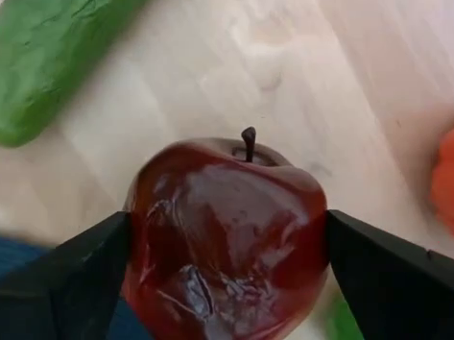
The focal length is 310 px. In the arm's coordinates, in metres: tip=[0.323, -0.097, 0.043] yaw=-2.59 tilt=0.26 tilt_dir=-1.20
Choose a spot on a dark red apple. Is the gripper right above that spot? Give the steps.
Dark red apple: pixel (228, 234)
Going straight down, the gripper lands at: (225, 222)
Offset right in the image ≈ -0.001 m
Offset up in the image ≈ 0.002 m
Image right, in the arm's axes = (cos(yaw), sin(yaw)) = (cos(-2.59), sin(-2.59)) = (-0.852, -0.524)
Image up, in the arm's axes = (-sin(yaw), cos(yaw)) = (0.524, -0.852)
Move = offset right × image right + offset up × image up = -0.001 × (-0.852, -0.524) + 0.002 × (0.524, -0.852) = (0.002, -0.001) m
Target = tip + move = (0.323, -0.097) + (0.002, -0.001) = (0.325, -0.098) m
Length of the move = √(0.002² + (-0.001)²) = 0.002 m
Lined up (within 0.02 m)? 0.002 < 0.02, so yes
